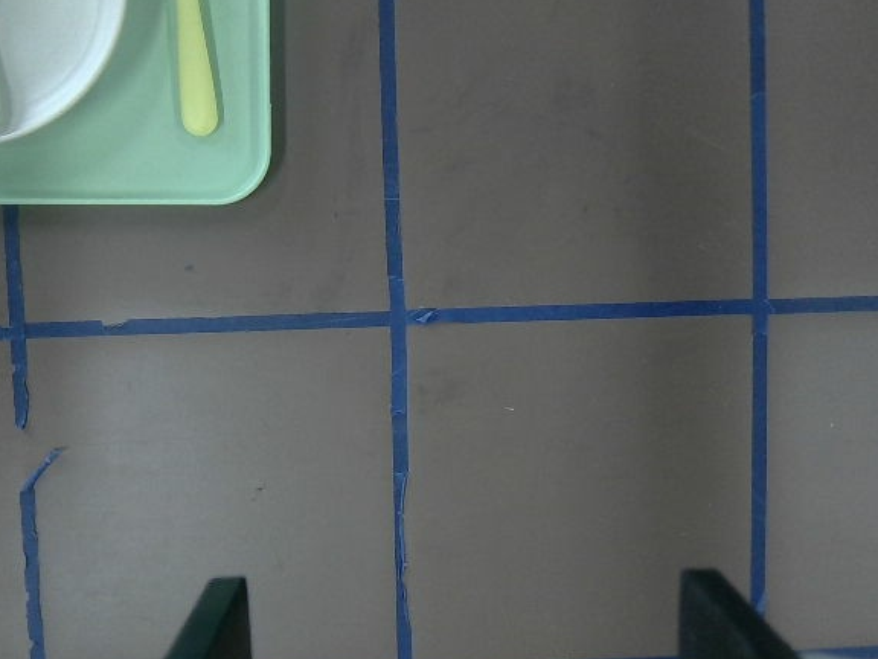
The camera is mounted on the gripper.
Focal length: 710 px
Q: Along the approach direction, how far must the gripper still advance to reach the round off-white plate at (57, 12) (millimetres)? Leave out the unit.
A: 300
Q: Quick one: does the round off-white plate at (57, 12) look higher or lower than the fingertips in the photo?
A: higher
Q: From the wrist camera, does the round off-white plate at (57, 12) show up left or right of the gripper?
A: left
